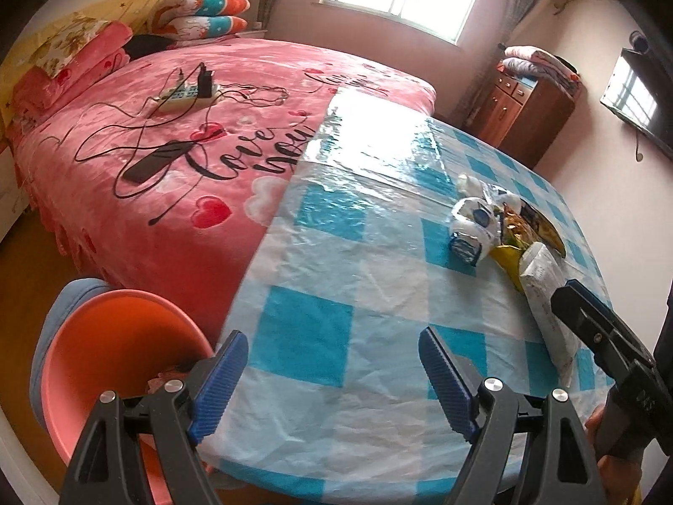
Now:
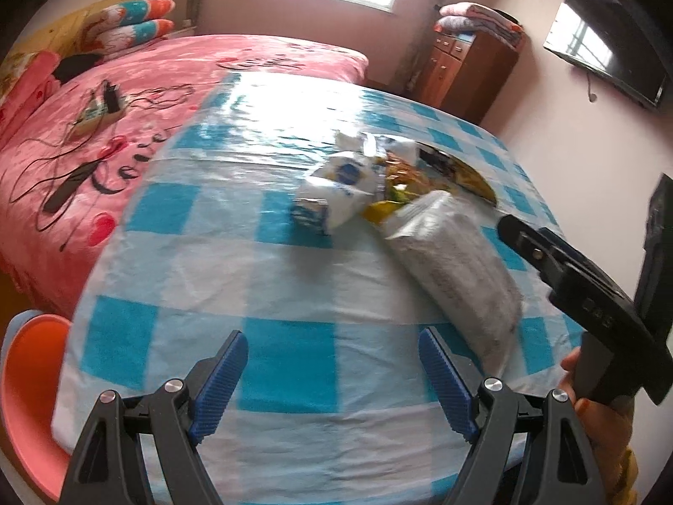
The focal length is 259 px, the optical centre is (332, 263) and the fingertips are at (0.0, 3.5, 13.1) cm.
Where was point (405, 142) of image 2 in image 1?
[511, 196]
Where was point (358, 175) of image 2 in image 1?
[488, 220]
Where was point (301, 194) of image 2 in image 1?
[459, 230]
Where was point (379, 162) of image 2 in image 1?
[496, 210]
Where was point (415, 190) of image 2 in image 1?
[526, 240]
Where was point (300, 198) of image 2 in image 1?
[462, 233]
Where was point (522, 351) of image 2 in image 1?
[578, 372]
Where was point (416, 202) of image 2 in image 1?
[528, 250]
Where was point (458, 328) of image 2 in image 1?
[548, 346]
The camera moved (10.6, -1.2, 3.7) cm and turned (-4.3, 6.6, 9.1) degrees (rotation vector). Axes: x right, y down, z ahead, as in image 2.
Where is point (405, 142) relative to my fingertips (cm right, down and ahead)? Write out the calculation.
In image 1: (511, 196)
Lens distortion: too large to triangulate
Depth ≈ 24.8 cm
Right of the camera ≈ 7.8 cm
Down from the camera ≈ -13.0 cm
From the fingertips = (right, down, depth) − fingertips = (7.8, -13.0, 24.8) − (0.0, 3.5, 13.1) = (7.8, -16.5, 11.7) cm
If I closed now, would that point be between the fingertips? no
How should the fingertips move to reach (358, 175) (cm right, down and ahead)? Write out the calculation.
In image 1: (488, 220)
Lens distortion: too large to triangulate
Depth ≈ 21.6 cm
Right of the camera ≈ 2.3 cm
Down from the camera ≈ -7.8 cm
From the fingertips = (right, down, depth) − fingertips = (2.3, -7.8, 21.6) − (0.0, 3.5, 13.1) = (2.3, -11.3, 8.5) cm
If I closed now, would that point be between the fingertips? no
